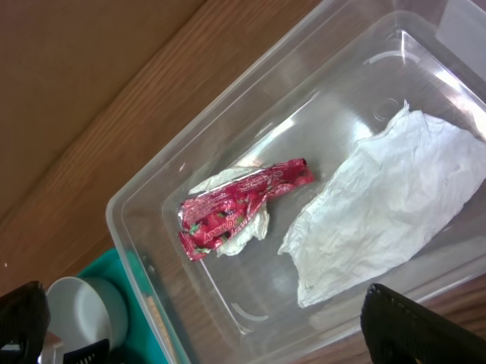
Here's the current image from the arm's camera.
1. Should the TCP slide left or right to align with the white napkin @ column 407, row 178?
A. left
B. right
B
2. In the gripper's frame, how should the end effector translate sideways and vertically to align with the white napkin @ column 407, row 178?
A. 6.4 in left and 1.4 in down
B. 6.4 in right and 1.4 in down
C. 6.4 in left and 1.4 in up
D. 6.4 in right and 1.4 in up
B
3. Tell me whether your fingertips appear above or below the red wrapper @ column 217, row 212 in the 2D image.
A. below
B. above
A
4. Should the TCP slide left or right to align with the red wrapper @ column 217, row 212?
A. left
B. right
B
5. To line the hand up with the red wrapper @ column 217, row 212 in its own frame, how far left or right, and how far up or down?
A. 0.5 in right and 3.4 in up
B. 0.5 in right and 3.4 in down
B
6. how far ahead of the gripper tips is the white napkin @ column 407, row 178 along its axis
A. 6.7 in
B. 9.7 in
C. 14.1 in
A
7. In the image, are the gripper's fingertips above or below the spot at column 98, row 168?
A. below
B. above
A
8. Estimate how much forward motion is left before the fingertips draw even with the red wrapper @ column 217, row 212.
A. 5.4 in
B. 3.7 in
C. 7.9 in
C
